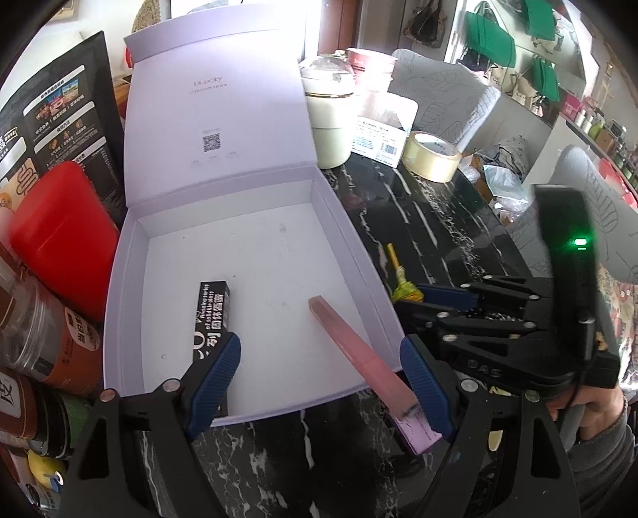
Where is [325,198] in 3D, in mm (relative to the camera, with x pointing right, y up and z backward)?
(7, 74, -246)

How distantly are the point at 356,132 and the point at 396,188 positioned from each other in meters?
0.117

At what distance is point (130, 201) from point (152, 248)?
0.211 ft

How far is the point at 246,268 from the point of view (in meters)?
0.238

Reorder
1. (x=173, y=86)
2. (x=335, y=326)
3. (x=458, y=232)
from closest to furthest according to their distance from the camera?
1. (x=335, y=326)
2. (x=173, y=86)
3. (x=458, y=232)

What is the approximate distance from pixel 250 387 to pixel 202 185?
7.92 inches

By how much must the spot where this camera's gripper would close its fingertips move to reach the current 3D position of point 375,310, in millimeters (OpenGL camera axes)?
(45, 3, -55)

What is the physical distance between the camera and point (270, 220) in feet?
0.901

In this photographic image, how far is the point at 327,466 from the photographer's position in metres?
0.146

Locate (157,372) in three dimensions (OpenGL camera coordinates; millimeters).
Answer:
(-144, -92, -171)

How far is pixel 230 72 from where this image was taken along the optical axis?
20.7cm

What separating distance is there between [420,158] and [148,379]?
461 millimetres

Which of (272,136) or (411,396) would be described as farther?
(272,136)

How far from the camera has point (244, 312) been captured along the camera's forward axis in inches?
8.37

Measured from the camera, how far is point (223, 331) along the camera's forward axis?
0.183m

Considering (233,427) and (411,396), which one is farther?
(233,427)

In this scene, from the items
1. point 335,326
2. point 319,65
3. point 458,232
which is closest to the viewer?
point 335,326

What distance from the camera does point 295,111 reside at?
23.4 centimetres

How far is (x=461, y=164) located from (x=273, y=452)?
2.024 m

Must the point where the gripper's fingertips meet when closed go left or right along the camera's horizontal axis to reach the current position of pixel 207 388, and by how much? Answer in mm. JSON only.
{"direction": "left", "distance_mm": 39}

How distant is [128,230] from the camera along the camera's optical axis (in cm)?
19.8

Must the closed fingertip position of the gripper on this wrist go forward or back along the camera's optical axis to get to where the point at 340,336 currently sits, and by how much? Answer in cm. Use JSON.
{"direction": "forward", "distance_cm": 3.1}

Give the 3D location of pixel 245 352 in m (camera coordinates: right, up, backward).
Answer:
(-0.061, -0.070, -0.193)

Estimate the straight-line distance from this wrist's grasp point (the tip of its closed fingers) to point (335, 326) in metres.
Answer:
0.042

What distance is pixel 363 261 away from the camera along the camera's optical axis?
194 millimetres

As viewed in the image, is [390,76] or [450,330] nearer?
[450,330]

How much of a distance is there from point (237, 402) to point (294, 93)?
0.320 metres
